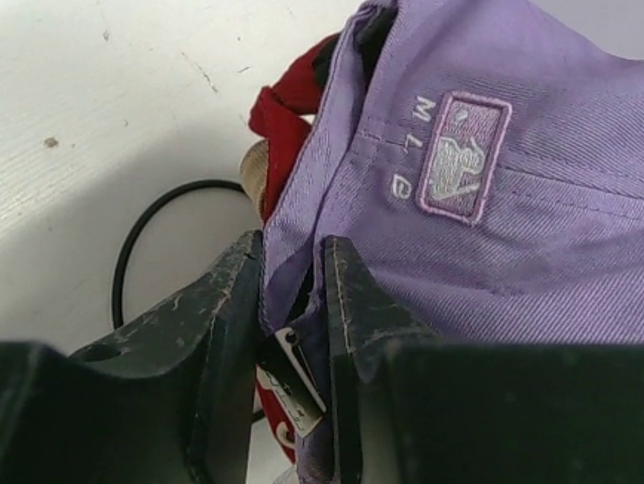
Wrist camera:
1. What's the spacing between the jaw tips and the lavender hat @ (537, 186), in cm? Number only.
6
